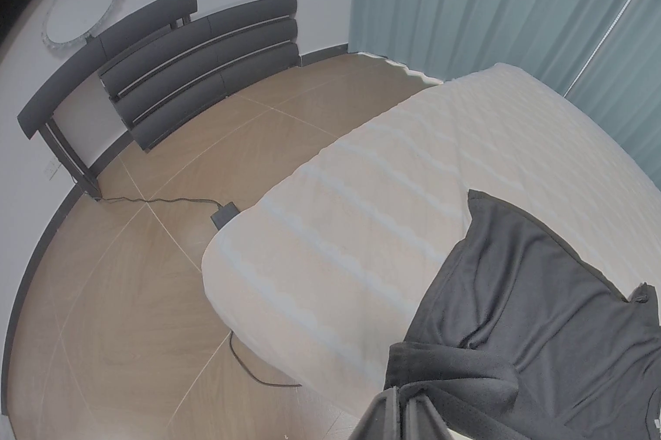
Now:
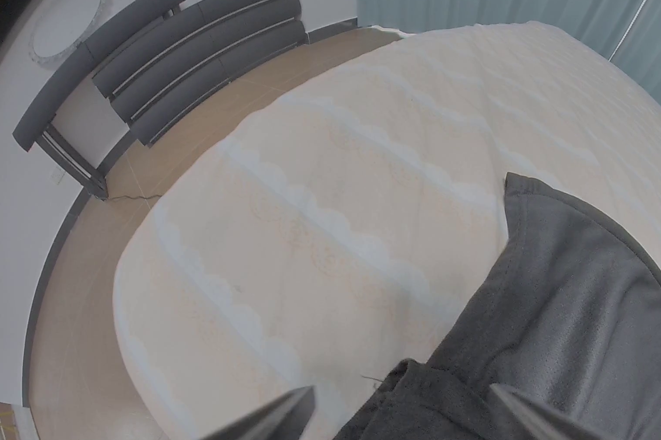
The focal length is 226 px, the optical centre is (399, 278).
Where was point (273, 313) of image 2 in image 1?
[365, 258]
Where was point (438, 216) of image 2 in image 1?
[435, 219]
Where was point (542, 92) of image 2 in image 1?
[494, 143]
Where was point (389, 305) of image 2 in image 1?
[418, 256]
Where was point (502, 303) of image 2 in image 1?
[466, 256]
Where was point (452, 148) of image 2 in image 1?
[440, 185]
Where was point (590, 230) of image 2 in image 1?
[512, 226]
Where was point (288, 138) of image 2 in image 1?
[356, 174]
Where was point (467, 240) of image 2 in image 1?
[449, 230]
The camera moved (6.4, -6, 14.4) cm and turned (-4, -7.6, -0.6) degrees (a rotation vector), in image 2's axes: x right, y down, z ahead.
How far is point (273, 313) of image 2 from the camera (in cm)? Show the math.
In image 1: (365, 258)
Lens distortion: too large to triangulate
Depth by eye ≈ 11.2 cm
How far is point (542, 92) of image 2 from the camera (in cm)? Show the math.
In image 1: (494, 143)
Lens distortion: too large to triangulate
Depth by eye ≈ 21.3 cm
